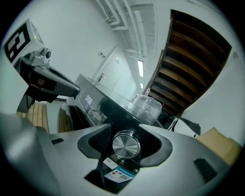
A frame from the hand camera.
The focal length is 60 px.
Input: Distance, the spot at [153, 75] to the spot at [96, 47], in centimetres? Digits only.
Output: 186.1
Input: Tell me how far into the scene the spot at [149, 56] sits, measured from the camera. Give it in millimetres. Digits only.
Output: 1459
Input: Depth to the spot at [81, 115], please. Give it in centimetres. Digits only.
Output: 18.4
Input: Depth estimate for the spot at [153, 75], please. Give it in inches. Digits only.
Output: 69.5
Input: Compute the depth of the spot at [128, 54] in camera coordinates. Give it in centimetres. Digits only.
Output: 196.3
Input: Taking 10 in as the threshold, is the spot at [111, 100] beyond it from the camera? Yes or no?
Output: no
